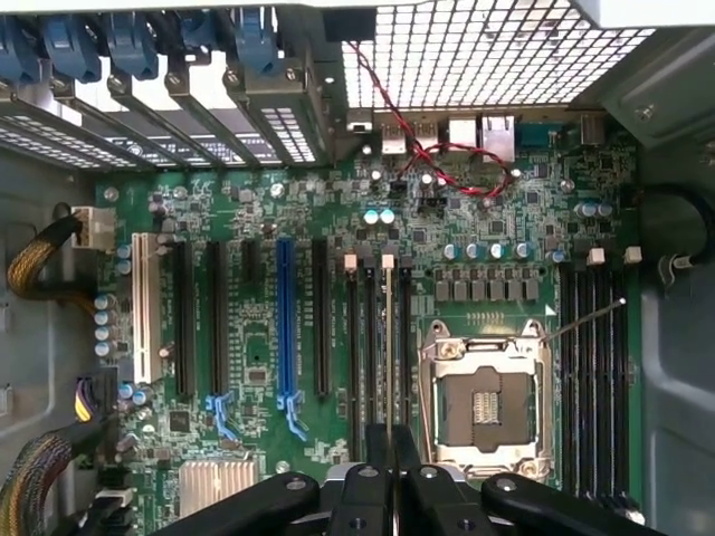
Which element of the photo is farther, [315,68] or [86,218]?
[86,218]

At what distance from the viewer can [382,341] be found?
25.8 cm

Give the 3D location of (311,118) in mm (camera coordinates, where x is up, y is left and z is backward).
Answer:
(64, 19, -181)

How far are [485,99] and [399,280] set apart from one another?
0.350 feet

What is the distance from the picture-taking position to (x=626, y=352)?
25.1 cm

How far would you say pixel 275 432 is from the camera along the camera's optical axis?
10.29 inches

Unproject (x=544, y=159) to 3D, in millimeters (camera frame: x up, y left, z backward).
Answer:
(67, -111, -258)

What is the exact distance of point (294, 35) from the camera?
145 mm

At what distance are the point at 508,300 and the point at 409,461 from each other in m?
0.17

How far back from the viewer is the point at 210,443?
0.26 meters

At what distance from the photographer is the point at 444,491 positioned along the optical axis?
9.1 cm

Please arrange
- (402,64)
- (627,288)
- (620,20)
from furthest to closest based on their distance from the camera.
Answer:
(627,288)
(402,64)
(620,20)

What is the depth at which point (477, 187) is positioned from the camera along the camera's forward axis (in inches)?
10.18

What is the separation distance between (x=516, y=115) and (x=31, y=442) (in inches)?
11.02

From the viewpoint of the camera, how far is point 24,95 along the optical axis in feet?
0.51

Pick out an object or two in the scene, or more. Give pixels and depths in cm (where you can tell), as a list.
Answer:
- heatsink (217, 485): 25.8 cm
- CPU socket (485, 403): 25.7 cm
- ram (389, 359)

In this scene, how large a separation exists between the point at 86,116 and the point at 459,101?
0.17 m

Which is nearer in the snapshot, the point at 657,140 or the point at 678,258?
the point at 657,140
